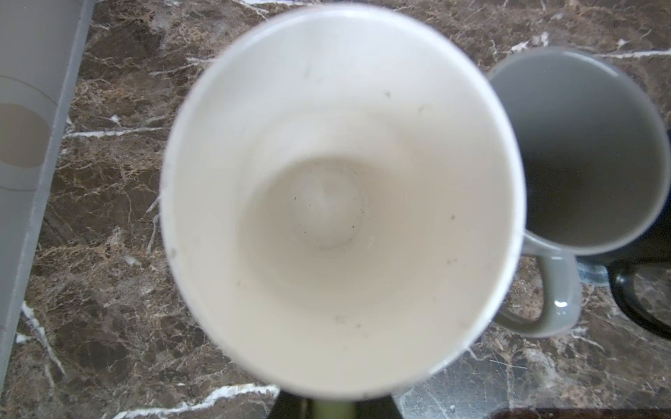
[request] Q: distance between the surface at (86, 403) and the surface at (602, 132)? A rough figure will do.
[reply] Straight line: 15 inches.
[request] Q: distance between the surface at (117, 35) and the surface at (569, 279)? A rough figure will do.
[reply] Straight line: 16 inches.
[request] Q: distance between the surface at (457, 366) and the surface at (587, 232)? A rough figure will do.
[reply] Straight line: 6 inches.
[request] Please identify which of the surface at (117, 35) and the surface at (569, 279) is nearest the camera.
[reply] The surface at (569, 279) is closer to the camera.
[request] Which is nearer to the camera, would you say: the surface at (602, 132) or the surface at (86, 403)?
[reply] The surface at (602, 132) is in front.
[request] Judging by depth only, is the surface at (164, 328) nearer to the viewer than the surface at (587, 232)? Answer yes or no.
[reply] no
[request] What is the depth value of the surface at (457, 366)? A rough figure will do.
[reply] Close to 7 inches.
